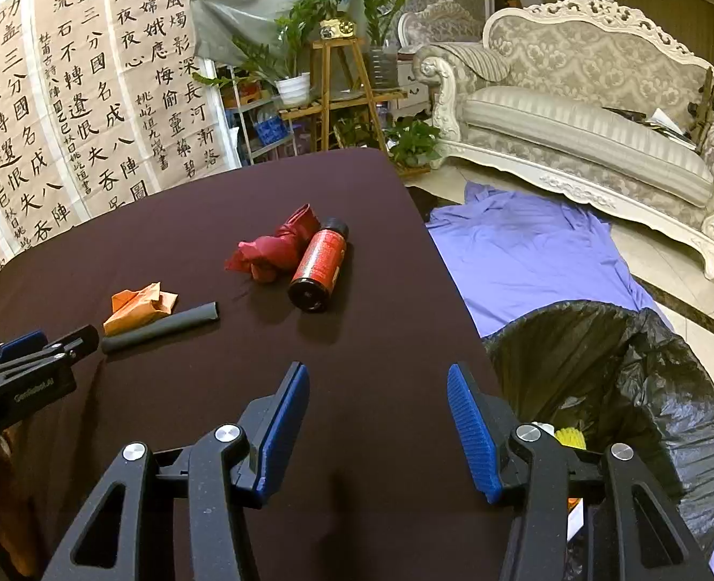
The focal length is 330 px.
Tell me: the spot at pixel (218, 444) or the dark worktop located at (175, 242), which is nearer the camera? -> The spot at pixel (218, 444), it seems.
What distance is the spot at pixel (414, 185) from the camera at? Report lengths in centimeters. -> 155.9 cm, roughly.
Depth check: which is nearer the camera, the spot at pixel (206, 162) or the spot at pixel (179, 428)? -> The spot at pixel (179, 428) is closest.
